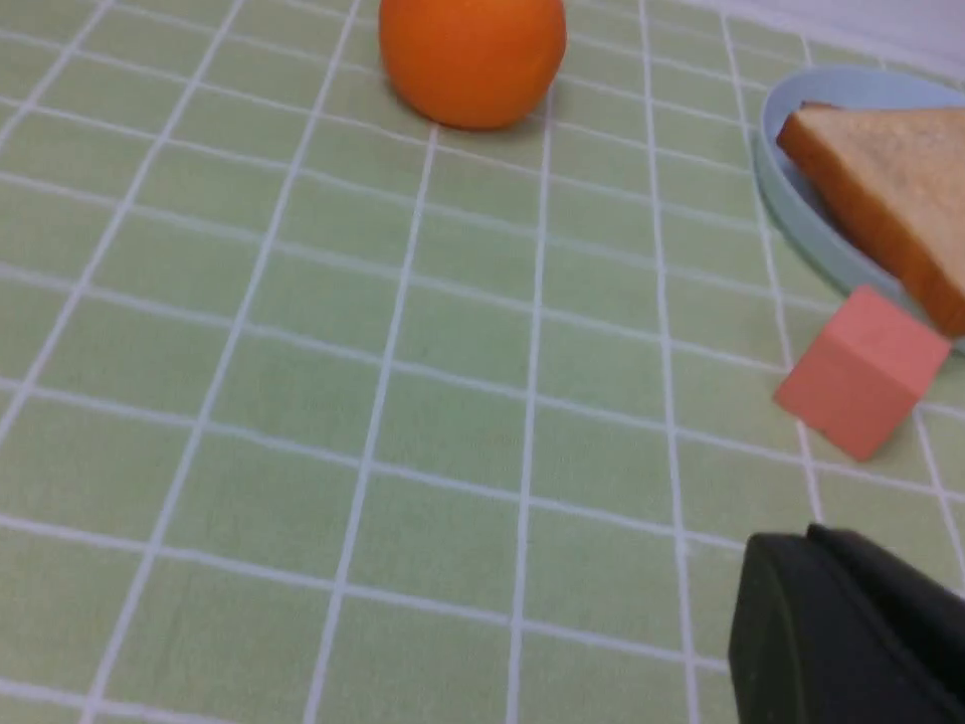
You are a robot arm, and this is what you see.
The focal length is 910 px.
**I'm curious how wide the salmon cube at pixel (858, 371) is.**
3.5 centimeters

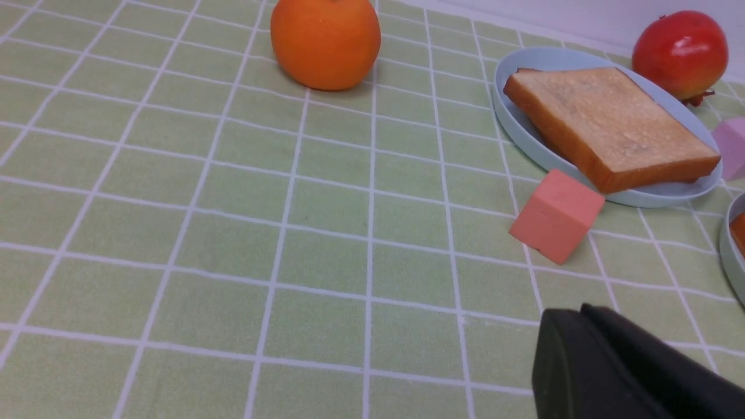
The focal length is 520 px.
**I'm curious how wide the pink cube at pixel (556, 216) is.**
3.6 centimeters

